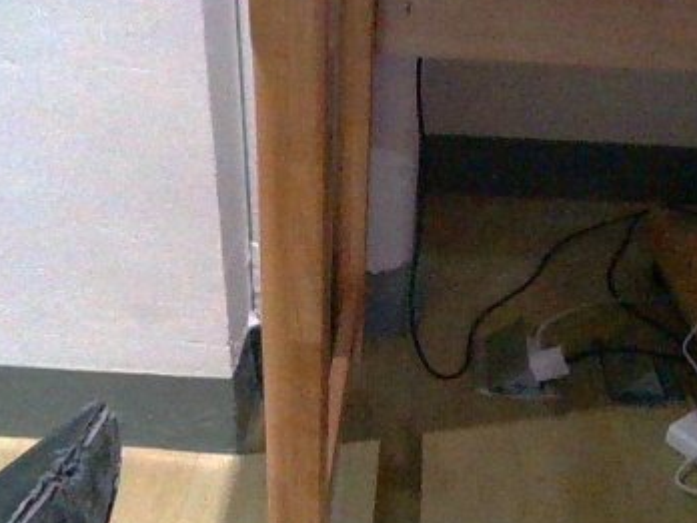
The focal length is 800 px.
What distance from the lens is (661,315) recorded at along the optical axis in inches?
47.29

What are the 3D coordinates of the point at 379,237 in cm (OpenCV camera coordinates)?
(3.7, -2.8, 95.6)

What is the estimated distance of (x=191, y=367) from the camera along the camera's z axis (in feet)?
2.786

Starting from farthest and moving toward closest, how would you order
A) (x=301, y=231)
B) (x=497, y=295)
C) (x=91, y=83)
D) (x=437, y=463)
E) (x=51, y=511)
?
(x=497, y=295)
(x=437, y=463)
(x=91, y=83)
(x=301, y=231)
(x=51, y=511)

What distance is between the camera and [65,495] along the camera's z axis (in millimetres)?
85

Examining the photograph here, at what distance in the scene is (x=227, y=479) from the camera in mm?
935

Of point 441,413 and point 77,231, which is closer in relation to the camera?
point 77,231

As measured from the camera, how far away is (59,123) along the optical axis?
2.376 ft

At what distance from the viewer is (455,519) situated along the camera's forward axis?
34.15 inches

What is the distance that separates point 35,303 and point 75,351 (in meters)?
0.066

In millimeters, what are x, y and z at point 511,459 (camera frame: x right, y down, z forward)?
(195, 236, 945)

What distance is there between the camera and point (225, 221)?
783 millimetres

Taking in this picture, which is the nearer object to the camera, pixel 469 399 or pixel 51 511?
pixel 51 511

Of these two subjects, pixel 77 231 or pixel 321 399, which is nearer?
pixel 321 399

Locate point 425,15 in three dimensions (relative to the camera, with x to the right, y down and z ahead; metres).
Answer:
(0.073, -0.232, 0.755)

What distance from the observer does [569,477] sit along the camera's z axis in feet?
3.016

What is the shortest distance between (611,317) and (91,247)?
2.538ft

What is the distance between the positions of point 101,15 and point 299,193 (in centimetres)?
35.6

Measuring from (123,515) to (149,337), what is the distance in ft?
0.679

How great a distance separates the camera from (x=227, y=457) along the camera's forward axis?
946 mm

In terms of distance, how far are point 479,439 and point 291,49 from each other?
70.3 cm

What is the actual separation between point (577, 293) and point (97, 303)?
752 mm

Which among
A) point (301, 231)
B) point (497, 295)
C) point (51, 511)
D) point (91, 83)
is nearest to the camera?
point (51, 511)
